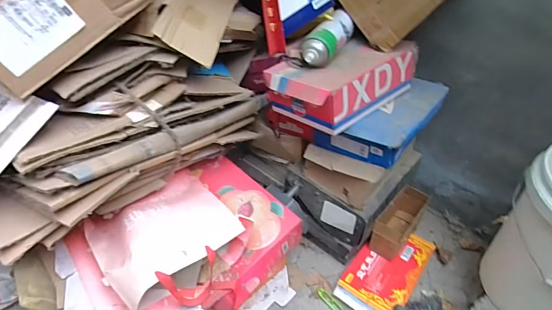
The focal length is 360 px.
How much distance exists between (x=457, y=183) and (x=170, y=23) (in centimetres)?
97.2

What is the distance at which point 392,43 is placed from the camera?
3.022ft

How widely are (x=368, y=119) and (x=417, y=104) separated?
0.155 metres

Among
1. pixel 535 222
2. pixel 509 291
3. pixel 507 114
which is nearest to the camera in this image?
pixel 535 222

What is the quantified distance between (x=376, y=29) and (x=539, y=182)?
514 millimetres

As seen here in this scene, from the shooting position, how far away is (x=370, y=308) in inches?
38.56

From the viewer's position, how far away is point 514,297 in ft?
2.725

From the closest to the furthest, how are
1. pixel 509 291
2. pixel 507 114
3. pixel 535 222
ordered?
pixel 535 222
pixel 509 291
pixel 507 114

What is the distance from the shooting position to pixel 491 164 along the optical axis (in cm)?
104.0

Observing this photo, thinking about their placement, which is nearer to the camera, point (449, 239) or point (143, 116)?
point (143, 116)

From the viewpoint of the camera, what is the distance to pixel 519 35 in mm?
858

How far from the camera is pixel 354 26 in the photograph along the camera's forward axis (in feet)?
3.302

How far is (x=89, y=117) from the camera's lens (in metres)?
0.754

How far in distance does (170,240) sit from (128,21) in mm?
467

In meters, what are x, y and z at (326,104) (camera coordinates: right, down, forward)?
(0.110, -0.109, 0.788)

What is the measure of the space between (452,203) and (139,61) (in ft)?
3.373

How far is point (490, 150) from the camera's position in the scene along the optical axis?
102.5 cm

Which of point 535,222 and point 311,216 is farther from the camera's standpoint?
point 311,216

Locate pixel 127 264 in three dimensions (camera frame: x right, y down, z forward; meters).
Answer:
(-0.303, 0.223, 0.740)

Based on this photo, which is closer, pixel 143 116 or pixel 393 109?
pixel 143 116

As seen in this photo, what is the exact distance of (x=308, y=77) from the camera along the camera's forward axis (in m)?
0.860

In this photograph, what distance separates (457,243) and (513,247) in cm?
38.8

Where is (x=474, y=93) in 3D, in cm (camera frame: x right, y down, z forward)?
(54.9, -17.2, 100.5)
